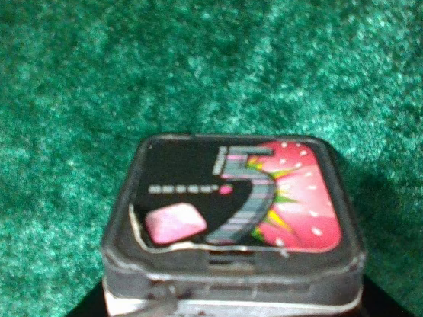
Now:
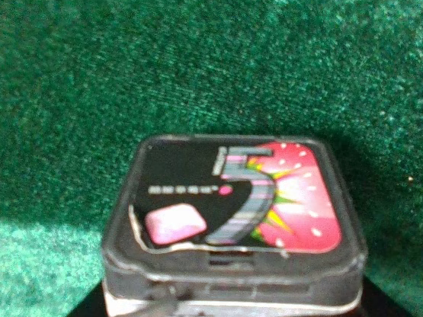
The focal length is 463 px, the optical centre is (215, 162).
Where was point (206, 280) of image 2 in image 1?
moved
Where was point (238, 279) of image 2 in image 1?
moved
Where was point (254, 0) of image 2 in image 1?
out of view
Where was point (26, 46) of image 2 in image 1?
out of view
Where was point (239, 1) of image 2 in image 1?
out of view
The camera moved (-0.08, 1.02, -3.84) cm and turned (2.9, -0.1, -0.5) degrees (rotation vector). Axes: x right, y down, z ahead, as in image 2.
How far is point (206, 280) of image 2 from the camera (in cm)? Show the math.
In image 1: it moved, so can't triangulate
Estimated depth ≈ 6.9 cm
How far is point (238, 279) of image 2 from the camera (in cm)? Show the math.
In image 1: it moved, so can't triangulate
Estimated depth ≈ 6.9 cm
